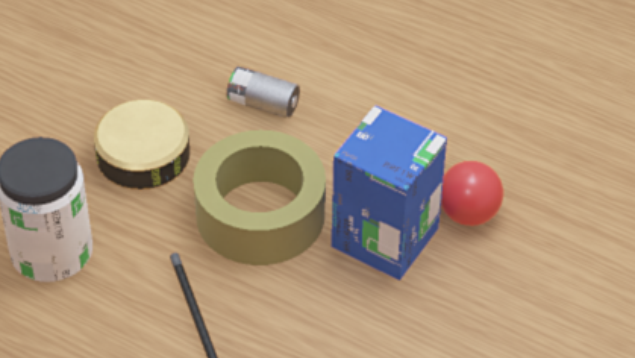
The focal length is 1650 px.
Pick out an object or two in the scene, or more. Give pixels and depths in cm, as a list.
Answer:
- ball (472, 193): 140.4 cm
- jar (44, 208): 132.7 cm

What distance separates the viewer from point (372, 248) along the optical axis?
54.90 inches

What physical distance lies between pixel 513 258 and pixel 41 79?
1.574ft

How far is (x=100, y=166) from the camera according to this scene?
57.84 inches

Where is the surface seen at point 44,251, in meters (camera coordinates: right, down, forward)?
(-0.226, 0.059, 1.363)

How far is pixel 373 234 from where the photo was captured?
54.33 inches

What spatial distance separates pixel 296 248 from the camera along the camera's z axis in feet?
4.634

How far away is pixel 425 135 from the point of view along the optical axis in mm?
1353

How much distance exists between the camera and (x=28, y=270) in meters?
1.388

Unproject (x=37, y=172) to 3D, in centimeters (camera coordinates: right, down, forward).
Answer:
(-22.7, -0.6, 133.0)

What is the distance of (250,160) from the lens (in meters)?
1.453

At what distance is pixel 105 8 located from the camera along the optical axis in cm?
162.4
